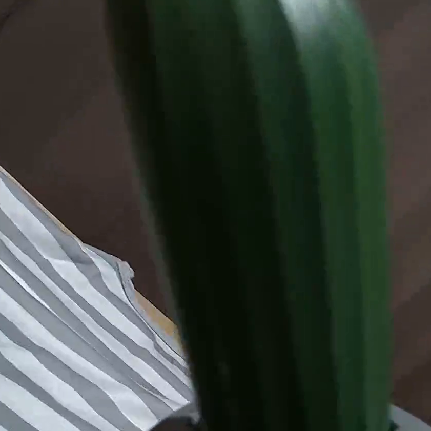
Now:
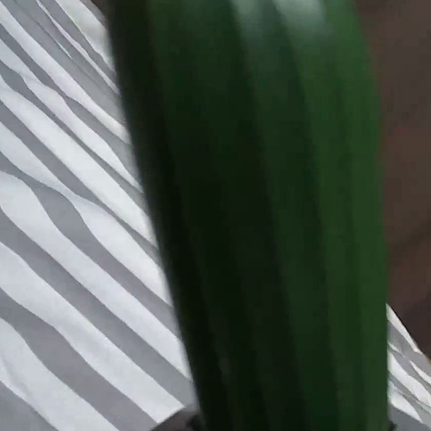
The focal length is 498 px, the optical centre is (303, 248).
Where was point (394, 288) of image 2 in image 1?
hidden
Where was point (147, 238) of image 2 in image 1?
out of view
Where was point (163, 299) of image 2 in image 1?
out of view
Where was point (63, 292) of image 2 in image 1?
out of view
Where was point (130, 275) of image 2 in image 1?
out of view
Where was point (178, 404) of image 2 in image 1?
out of view
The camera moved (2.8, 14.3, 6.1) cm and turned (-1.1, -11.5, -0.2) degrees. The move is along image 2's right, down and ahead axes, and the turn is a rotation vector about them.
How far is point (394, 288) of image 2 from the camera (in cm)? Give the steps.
In image 1: hidden, so can't triangulate
Depth by eye: about 118.9 cm
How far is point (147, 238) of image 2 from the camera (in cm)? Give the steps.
In image 1: out of view, so can't triangulate
Depth by eye: about 24.9 cm
